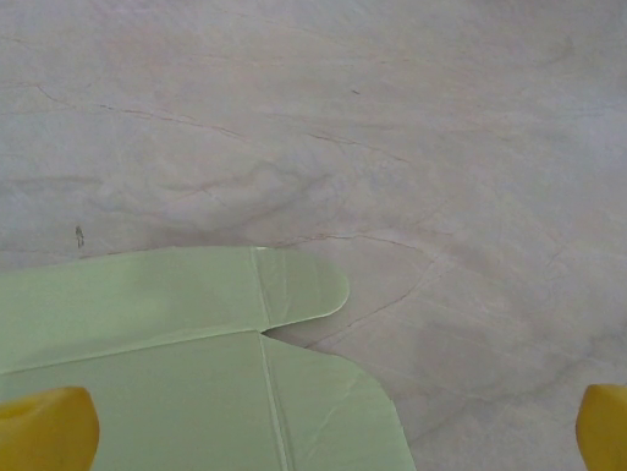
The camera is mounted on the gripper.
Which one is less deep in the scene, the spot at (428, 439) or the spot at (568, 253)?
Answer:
spot at (428, 439)
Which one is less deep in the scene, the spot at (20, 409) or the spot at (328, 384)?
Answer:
spot at (20, 409)
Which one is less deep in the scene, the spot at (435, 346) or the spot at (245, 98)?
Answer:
spot at (435, 346)
